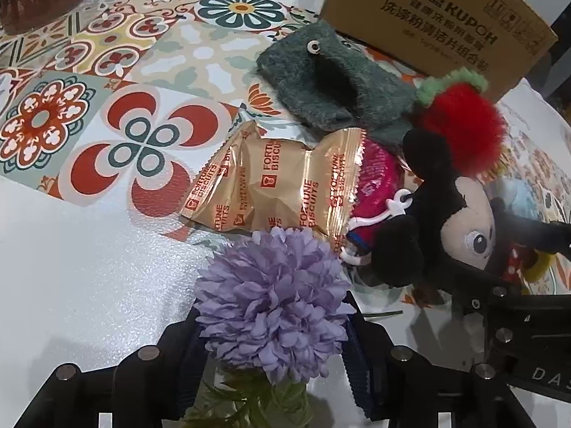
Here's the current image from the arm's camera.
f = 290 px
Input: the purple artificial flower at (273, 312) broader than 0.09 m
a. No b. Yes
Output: a
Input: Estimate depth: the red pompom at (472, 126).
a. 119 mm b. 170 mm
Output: b
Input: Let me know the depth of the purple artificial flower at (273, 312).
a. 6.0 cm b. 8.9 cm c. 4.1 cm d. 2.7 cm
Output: b
